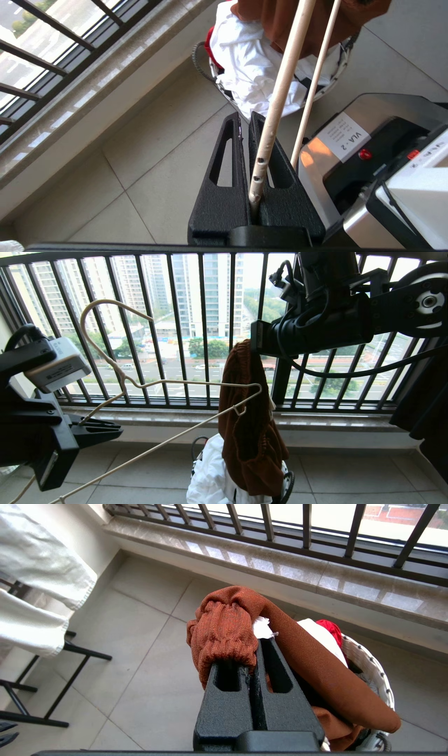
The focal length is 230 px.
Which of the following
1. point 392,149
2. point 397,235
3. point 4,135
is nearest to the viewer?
point 397,235

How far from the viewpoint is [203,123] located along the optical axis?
1043 millimetres

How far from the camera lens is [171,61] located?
3.206ft

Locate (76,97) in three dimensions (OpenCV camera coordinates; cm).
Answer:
(-56.8, -12.4, 86.1)

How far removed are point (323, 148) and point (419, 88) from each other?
0.55 meters

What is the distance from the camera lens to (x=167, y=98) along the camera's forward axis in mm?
1103

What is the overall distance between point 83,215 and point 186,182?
524 mm

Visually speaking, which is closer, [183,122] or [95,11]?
[95,11]

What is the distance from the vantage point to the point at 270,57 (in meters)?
0.58

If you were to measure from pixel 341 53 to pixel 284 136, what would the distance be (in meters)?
0.40

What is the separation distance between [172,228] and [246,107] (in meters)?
0.65

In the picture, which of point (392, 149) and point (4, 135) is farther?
point (4, 135)

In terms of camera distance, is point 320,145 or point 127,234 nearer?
point 320,145

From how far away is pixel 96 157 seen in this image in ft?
3.62

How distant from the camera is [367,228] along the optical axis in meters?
0.41

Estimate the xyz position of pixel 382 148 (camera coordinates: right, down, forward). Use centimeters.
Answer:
(40.0, 4.7, 57.0)

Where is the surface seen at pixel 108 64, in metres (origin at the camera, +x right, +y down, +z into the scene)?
(-0.446, -0.250, 0.863)

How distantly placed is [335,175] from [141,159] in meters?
0.82

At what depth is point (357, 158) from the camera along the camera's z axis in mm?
583

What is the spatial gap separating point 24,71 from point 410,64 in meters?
1.41

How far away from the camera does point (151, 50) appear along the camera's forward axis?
854mm

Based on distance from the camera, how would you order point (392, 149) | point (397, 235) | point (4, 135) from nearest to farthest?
1. point (397, 235)
2. point (392, 149)
3. point (4, 135)

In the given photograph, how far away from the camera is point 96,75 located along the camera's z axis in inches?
34.04
